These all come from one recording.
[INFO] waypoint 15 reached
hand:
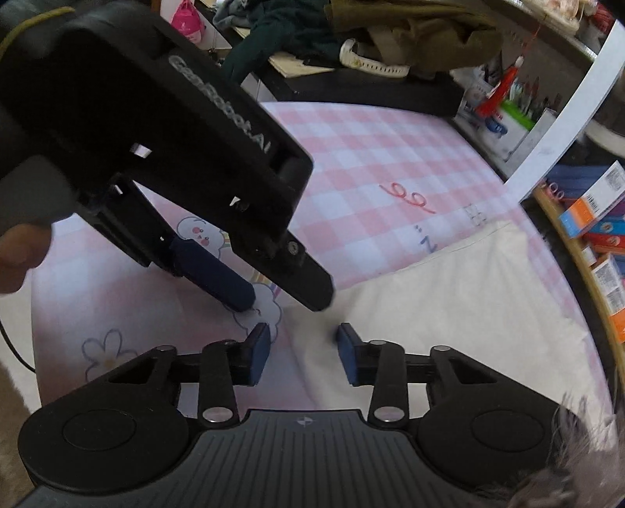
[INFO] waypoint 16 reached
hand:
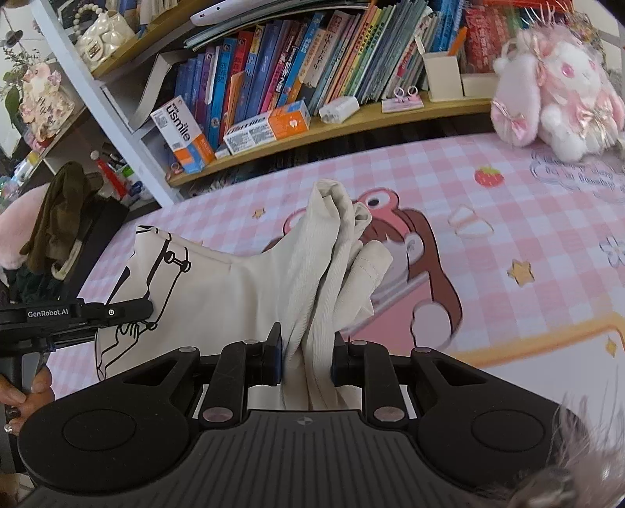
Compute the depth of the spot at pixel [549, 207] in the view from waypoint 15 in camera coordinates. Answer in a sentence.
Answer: From where the picture was taken, the spot at pixel [549, 207] in the view from waypoint 15 is about 331 millimetres away.
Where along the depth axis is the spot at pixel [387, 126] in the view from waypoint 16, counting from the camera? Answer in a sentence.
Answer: The spot at pixel [387, 126] in the view from waypoint 16 is at a depth of 423 millimetres.
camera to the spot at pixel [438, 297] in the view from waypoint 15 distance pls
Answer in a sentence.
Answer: The distance from the camera to the spot at pixel [438, 297] in the view from waypoint 15 is 221 millimetres.
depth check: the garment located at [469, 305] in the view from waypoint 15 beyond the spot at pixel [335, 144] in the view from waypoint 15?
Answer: No
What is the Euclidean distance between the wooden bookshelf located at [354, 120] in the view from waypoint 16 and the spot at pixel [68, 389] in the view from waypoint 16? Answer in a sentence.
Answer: Measured in 3D, the distance from the wooden bookshelf located at [354, 120] in the view from waypoint 16 to the spot at pixel [68, 389] in the view from waypoint 16 is 614 millimetres.
